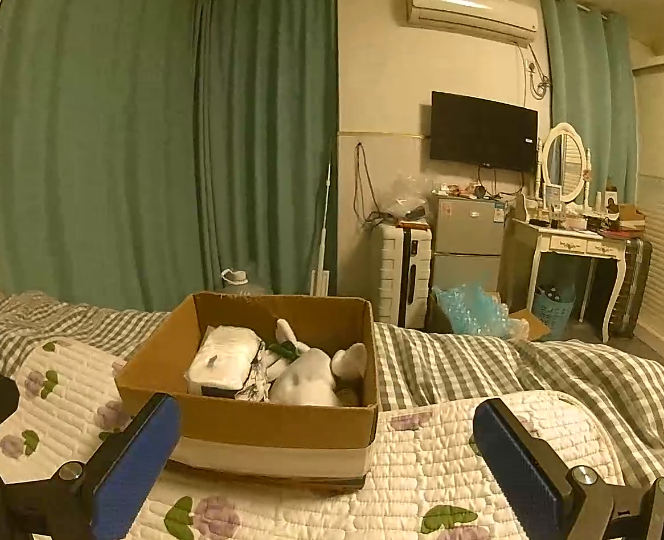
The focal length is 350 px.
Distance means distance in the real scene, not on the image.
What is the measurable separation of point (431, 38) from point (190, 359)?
2.305 meters

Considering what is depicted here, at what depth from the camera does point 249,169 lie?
217.2 cm

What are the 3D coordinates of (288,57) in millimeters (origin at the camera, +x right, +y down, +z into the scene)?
(-275, -1379, 1967)

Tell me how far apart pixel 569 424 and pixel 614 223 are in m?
2.130

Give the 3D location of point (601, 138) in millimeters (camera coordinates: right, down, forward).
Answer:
(1872, -964, 1789)

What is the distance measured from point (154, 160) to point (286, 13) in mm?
1314

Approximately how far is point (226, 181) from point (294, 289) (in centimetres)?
86.0

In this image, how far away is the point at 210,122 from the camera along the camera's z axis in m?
2.072

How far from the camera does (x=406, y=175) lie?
2074mm

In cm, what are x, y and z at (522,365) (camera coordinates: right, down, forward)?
(27.8, 13.5, 44.4)

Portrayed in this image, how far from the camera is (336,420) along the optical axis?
23.8 cm

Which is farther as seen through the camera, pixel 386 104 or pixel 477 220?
pixel 386 104

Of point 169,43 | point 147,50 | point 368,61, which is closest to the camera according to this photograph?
point 147,50

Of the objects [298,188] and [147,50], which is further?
[298,188]

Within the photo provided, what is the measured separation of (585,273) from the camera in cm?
201.5

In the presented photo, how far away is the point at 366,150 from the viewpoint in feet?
6.788

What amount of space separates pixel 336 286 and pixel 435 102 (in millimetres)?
1336

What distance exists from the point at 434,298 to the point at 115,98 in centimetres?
183.4

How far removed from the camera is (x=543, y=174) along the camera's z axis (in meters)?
1.926

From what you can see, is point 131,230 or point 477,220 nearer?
point 131,230

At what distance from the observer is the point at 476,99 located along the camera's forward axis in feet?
6.061

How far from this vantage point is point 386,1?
179.0 centimetres

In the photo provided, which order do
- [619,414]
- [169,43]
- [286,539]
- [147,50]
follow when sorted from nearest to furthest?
1. [286,539]
2. [619,414]
3. [147,50]
4. [169,43]
